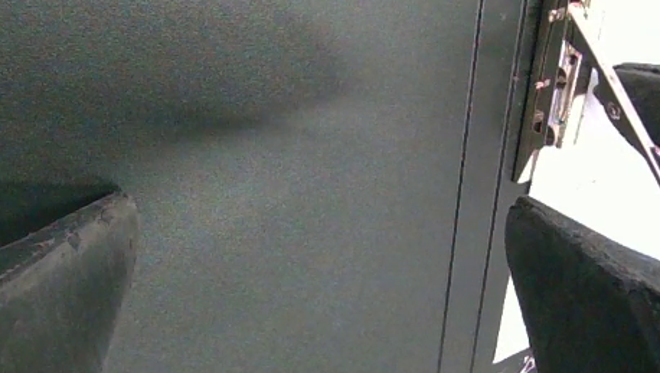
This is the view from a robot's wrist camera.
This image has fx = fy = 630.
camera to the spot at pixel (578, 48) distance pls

199mm

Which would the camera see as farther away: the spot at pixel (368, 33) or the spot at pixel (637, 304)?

the spot at pixel (368, 33)

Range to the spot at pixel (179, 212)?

160mm

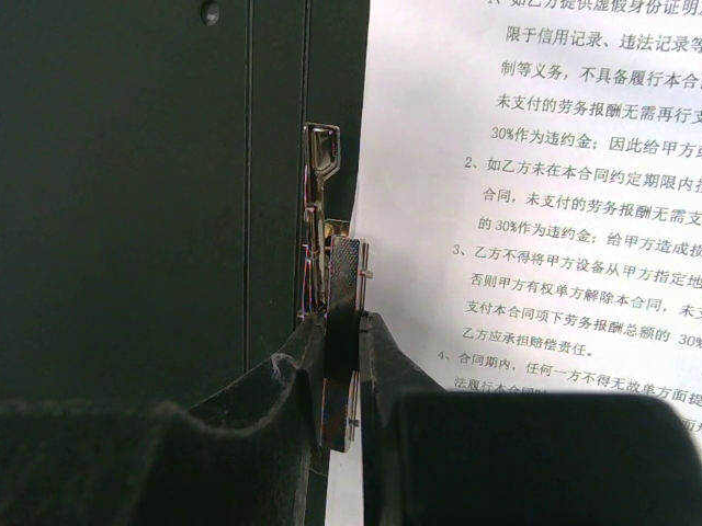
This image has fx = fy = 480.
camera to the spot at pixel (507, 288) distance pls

146mm

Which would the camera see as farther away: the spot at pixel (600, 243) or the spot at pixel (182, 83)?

the spot at pixel (182, 83)

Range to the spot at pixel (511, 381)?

153mm

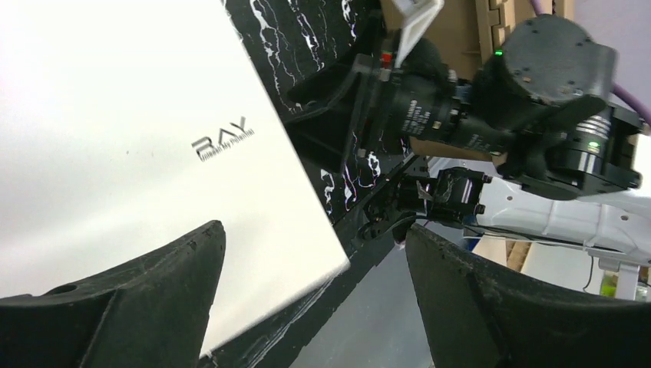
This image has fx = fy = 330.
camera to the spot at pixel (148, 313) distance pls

82mm

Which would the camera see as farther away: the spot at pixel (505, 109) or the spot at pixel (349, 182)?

the spot at pixel (349, 182)

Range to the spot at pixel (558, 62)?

192mm

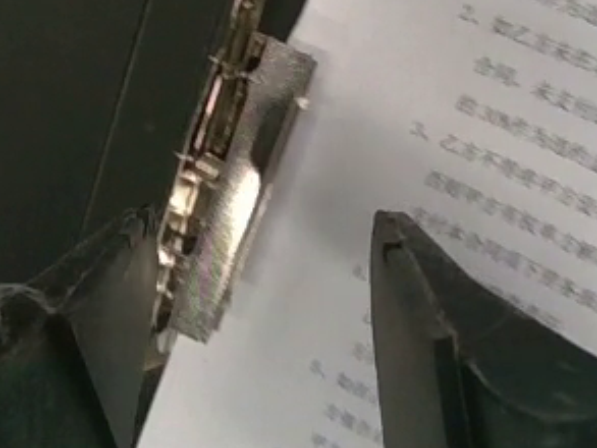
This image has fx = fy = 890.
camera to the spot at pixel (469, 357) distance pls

84mm

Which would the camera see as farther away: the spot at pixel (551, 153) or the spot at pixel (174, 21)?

the spot at pixel (174, 21)

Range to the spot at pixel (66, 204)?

233mm

